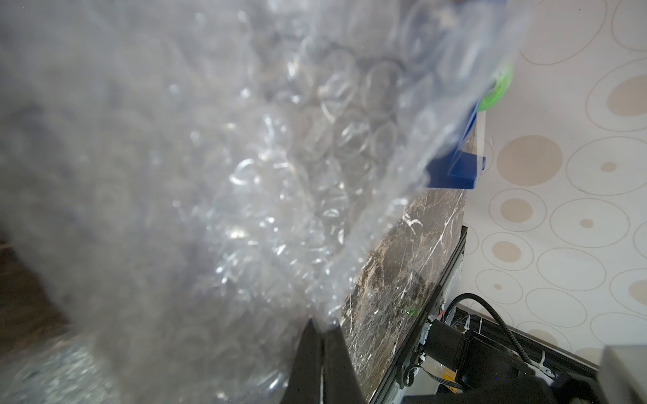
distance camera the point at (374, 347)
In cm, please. 29.3 cm.
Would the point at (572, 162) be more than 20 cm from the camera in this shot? Yes.
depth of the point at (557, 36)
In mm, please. It's about 399 mm away.
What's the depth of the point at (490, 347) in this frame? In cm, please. 34.7 cm.
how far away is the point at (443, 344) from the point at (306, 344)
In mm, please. Approximately 423 mm.
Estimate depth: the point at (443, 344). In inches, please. It's about 15.3 in away.
